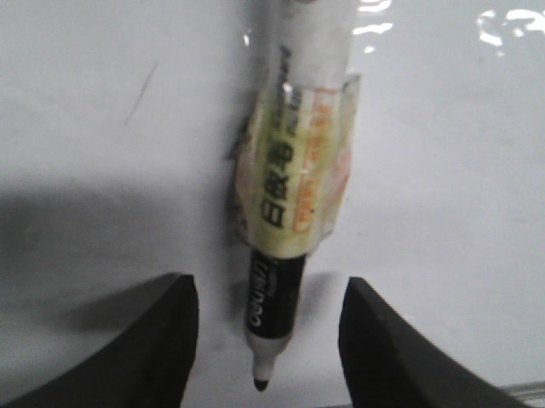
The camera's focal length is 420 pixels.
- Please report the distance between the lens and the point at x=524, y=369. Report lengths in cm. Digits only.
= 17.9
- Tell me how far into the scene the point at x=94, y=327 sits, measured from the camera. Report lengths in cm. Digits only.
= 13.3
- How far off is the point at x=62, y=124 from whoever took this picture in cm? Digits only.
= 10.2
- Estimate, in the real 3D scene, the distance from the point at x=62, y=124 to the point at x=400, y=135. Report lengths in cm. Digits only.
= 8.8
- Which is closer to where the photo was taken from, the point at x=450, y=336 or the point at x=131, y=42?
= point at x=131, y=42
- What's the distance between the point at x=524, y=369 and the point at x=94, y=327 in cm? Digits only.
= 17.2
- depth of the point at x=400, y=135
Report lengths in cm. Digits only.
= 11.8
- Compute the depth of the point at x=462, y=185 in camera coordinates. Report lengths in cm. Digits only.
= 13.0
